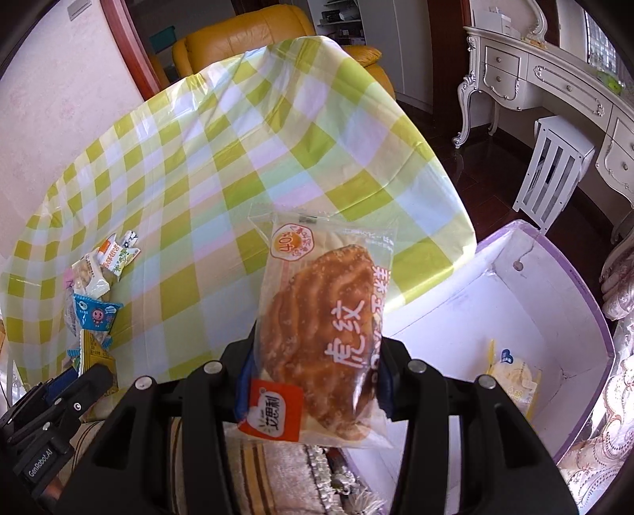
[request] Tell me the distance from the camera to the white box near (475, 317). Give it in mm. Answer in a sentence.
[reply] I'd say 283 millimeters.
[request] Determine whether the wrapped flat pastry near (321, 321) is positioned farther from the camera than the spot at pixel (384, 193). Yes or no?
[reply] no
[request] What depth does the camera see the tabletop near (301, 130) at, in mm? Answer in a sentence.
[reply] The tabletop near (301, 130) sits about 318 millimeters away.
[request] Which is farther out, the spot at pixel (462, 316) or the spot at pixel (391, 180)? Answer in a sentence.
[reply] My answer is the spot at pixel (462, 316).
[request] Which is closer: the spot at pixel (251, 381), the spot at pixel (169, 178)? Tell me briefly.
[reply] The spot at pixel (251, 381), I think.
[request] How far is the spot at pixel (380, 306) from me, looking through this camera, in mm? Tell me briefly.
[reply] Roughly 91 millimeters.
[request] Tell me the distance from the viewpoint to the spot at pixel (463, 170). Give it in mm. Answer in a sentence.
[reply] I'd say 1097 millimeters.
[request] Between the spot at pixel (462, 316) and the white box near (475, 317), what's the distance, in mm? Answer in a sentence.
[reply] They're about 21 millimeters apart.
